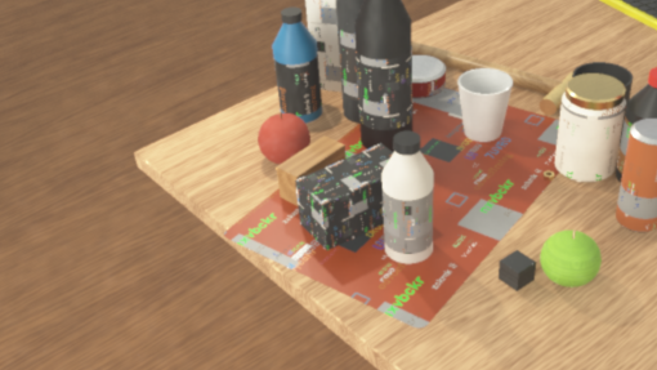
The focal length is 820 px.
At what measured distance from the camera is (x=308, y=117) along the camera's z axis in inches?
49.51

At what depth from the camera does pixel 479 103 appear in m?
1.140

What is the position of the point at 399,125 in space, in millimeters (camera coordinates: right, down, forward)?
(100, -83, 1156)

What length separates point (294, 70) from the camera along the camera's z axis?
47.48 inches

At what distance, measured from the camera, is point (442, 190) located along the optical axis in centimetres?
110.2

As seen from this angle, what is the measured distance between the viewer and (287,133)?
3.712 ft

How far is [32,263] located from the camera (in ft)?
7.335

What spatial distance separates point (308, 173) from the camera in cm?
107.7

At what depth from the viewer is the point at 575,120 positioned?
41.08 inches

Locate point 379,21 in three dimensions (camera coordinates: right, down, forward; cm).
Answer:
(6.5, -21.1, 106.6)

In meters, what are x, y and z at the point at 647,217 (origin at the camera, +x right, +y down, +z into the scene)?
(0.377, 0.038, 0.987)

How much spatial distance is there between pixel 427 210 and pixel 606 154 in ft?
0.895

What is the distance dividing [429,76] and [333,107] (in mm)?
157

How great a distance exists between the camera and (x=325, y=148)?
1109 mm
